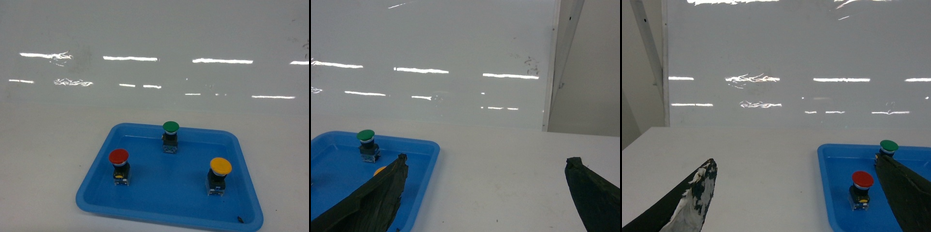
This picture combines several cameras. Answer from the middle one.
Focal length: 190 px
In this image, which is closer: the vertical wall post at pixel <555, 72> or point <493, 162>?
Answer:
point <493, 162>
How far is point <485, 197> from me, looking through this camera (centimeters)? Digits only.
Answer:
40.1
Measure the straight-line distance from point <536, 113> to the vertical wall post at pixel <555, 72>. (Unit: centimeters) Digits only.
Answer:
14.4
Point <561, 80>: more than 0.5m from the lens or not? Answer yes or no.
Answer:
yes
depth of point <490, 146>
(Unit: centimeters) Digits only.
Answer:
54.6
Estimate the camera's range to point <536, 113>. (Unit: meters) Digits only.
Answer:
0.640
